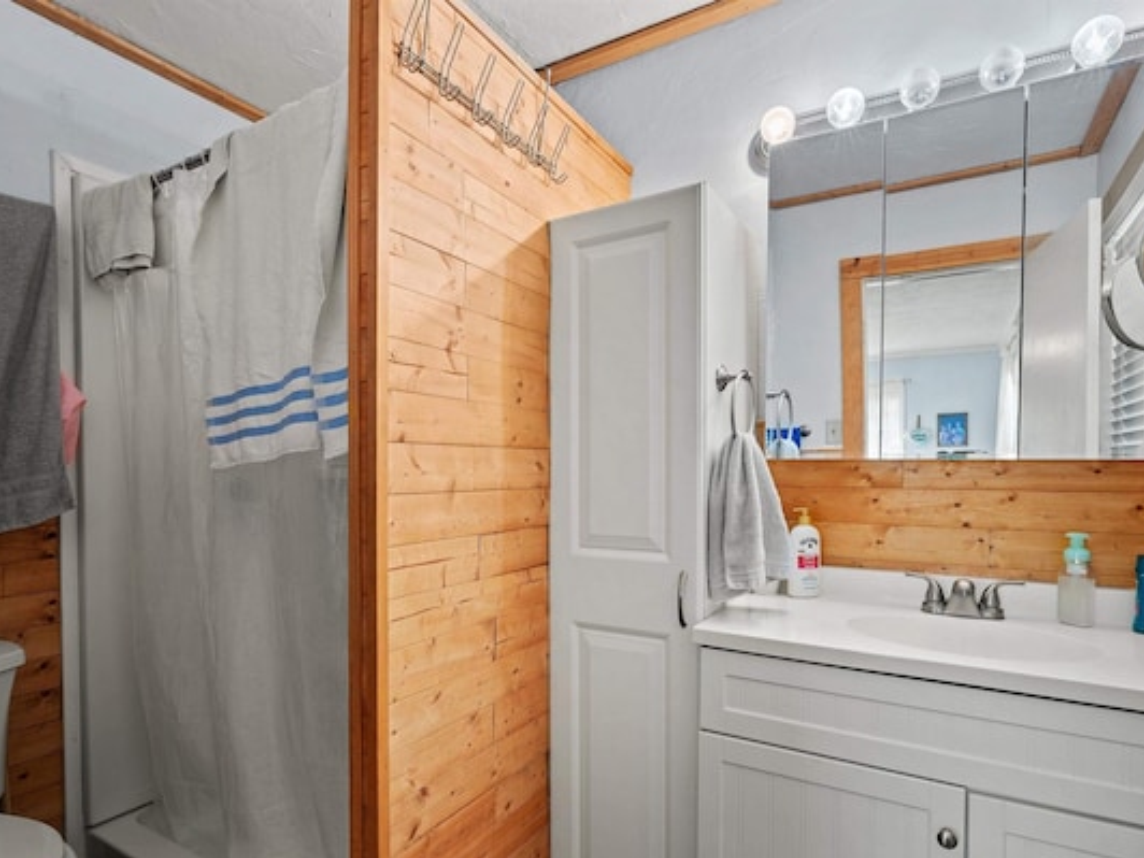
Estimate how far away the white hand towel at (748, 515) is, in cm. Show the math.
Endpoints: (747, 434), (747, 593)
True size ≈ 35.8 cm
Apparent size = 593 - 434 = 159 px
Focal length ≈ 630 px
Depth = focal length × true size / apparent size = 630 × 35.8 / 159 = 141.8 cm
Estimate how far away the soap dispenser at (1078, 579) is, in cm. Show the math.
Endpoints: (1076, 531), (1075, 626)
True size ≈ 20.9 cm
Apparent size = √((1076 - 1075)² + (626 - 531)²) = 95 px
Depth = focal length × true size / apparent size = 630 × 20.9 / 95 = 138.6 cm
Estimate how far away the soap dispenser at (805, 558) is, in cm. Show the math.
Endpoints: (807, 508), (802, 598)
True size ≈ 23.4 cm
Apparent size = √((807 - 802)² + (598 - 508)²) = 90 px
Depth = focal length × true size / apparent size = 630 × 23.4 / 90 = 163.8 cm
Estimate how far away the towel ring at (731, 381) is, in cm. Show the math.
Endpoints: (715, 370), (736, 430)
True size ≈ 15.2 cm
Apparent size = √((736 - 715)² + (430 - 370)²) = 64 px
Depth = focal length × true size / apparent size = 630 × 15.2 / 64 = 149.6 cm
